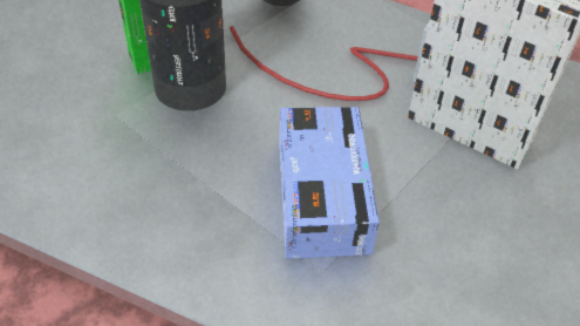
Query: Who's farther from the camera here, pixel (241,70) or the box at pixel (495,53)?
Result: Pixel (241,70)
Query: If I'm looking through this camera, how far away is pixel (252,88) (centimetres)?
Result: 83.3cm
Query: Depth of pixel (420,1) from the viewer (centimetres)?
Result: 202.4cm
Query: What's the distance to pixel (519,106) from the camera position (centimetres)?
Result: 69.4cm
Query: What distance is pixel (189,17) from the camera at (centimetres)?
Result: 69.8cm
Query: The box at pixel (495,53) is how far from pixel (420,1) (centimetres)?
Result: 142.8cm
